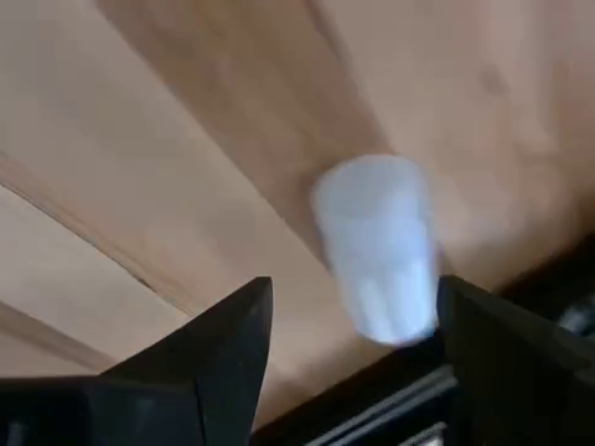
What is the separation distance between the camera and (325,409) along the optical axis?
7.24 inches

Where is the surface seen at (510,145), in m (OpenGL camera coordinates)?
(0.069, 0.025, -0.125)

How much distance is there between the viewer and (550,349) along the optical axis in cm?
6.2

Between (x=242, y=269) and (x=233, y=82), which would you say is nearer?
(x=233, y=82)

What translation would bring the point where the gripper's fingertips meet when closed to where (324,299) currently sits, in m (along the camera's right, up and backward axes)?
(-0.008, -0.011, -0.043)

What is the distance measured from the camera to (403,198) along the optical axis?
128 mm

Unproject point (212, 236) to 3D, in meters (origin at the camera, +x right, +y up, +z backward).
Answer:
(-0.026, -0.004, -0.126)

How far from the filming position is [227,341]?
0.232 feet

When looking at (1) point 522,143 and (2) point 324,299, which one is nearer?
(1) point 522,143

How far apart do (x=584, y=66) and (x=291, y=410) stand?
0.593 feet

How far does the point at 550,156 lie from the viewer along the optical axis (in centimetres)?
13.0

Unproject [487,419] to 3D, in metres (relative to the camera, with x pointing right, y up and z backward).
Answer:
(0.038, -0.040, -0.078)

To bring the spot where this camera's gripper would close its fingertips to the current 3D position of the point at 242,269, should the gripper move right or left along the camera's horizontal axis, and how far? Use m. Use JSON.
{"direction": "left", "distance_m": 0.036}

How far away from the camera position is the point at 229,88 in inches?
4.00

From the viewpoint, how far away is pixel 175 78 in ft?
0.32

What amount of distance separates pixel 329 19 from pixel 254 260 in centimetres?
7.6

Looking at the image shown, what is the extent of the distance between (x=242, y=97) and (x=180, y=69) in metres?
0.02

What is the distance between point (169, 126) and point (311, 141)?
3.8cm

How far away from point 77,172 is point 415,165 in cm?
9.6

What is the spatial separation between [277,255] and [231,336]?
0.210 feet

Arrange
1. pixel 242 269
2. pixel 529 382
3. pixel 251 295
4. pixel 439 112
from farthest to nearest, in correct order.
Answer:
pixel 242 269, pixel 439 112, pixel 251 295, pixel 529 382

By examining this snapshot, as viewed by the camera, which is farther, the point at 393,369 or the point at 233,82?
the point at 393,369

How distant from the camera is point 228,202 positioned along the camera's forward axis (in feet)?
0.40

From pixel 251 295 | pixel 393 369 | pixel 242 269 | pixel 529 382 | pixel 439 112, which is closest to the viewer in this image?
pixel 529 382

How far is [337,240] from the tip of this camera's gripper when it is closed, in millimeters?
29

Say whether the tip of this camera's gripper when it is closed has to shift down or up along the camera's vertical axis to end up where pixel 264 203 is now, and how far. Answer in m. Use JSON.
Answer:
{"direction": "up", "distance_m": 0.024}

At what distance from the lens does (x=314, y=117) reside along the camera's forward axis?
110mm
